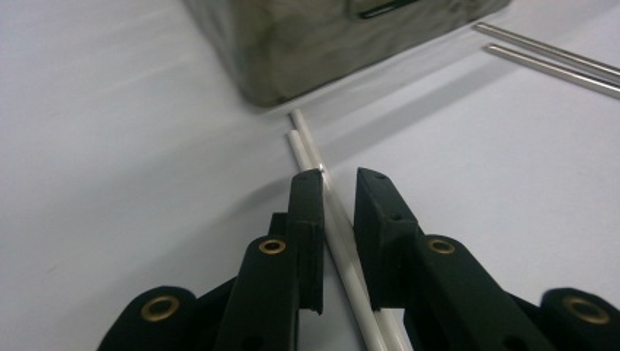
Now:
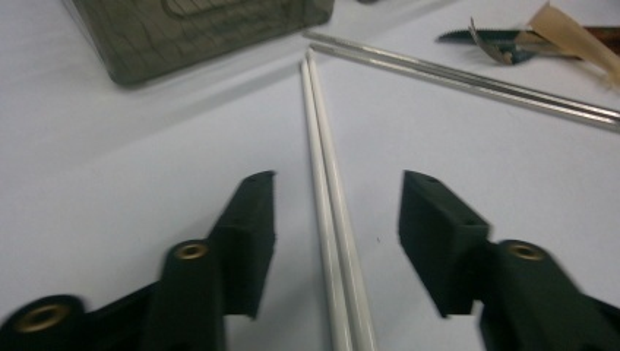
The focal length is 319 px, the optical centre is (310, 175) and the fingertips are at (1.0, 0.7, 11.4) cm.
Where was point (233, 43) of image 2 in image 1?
[399, 43]
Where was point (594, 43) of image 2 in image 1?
out of view
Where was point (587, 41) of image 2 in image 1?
out of view
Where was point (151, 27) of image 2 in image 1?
[319, 34]
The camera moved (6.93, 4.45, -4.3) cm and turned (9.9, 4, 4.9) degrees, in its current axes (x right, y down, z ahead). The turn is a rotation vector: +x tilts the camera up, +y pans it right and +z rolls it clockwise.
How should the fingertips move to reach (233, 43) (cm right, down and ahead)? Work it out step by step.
Same point in image 1: (399, 43)
Lens distortion: small
With the camera's turn undone = (399, 43) rotated by (-9.9, -4, -4.9) degrees = (363, 100)
Disparity in x = 363 - 233 = 130 px
Pixels from centre = 363 - 310 = 53 px
Depth = (focal length × move right - pixels from centre × move ahead) / disparity = (319 × 6.93 - 53 × (-4.3)) / 130 = (2210.67 - (-227.9)) / 130 = 2438.57 / 130 = 18.8 cm
Right of the camera = (x - centre x) × depth / focal length = (233 - 310) × 18.8 / 319 = -4.5 cm
Down from the camera = (y - centre y) × depth / focal length = (43 - 175) × 18.8 / 319 = -7.8 cm
Offset = (right, down, depth) - fingertips = (-4.5, -7.8, 18.8) - (1.0, 0.7, 11.4) = (-5.5, -8.5, 7.4) cm
Between the fingers? no
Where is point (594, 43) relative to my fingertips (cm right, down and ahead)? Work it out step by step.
Same point in image 1: out of view, so can't triangulate
Estimated depth ≈ 22.3 cm
Right of the camera ≈ 20.1 cm
Down from the camera ≈ -9.4 cm
Offset = (right, down, depth) - fingertips = (20.1, -9.4, 22.3) - (1.0, 0.7, 11.4) = (19.1, -10.1, 10.9) cm
Between the fingers? no
